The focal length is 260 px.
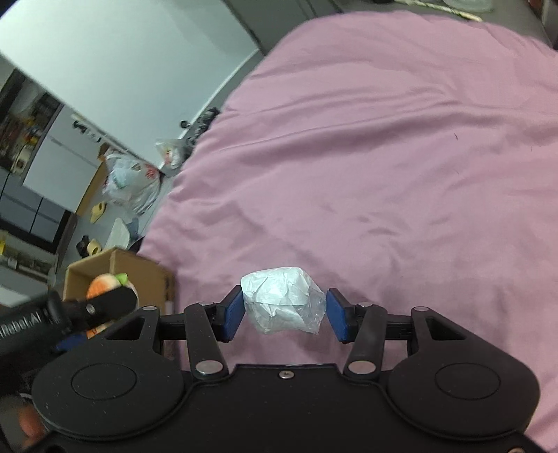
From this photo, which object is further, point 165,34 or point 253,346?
point 165,34

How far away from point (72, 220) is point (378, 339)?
9.074 ft

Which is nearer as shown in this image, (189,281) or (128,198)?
(189,281)

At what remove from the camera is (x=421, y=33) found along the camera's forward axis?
0.22 meters

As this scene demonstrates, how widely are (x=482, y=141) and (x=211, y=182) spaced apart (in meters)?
0.29

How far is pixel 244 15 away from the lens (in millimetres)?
951

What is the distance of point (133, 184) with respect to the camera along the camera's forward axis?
1018 millimetres

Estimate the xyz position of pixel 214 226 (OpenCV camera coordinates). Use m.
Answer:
(-0.079, -0.005, 0.274)

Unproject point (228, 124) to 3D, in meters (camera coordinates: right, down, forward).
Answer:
(-0.079, -0.143, 0.323)

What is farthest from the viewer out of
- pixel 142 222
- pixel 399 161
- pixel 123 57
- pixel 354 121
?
pixel 142 222

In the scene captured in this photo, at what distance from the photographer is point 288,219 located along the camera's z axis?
9.04 inches

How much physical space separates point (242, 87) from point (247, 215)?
22.7cm

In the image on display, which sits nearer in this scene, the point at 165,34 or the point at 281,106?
the point at 281,106

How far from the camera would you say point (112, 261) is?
0.702 feet

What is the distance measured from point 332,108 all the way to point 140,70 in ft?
3.44

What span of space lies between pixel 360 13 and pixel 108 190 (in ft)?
4.00

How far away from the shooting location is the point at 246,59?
3.795 ft

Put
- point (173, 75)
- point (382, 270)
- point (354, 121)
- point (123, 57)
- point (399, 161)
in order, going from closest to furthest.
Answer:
1. point (382, 270)
2. point (399, 161)
3. point (354, 121)
4. point (123, 57)
5. point (173, 75)

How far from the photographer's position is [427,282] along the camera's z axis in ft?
0.51

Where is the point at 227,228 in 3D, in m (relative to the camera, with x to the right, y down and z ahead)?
(-0.061, -0.002, 0.263)

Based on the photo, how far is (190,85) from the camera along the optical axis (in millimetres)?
1035

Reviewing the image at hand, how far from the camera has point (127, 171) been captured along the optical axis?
0.98 metres

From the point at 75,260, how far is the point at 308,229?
7.089 feet
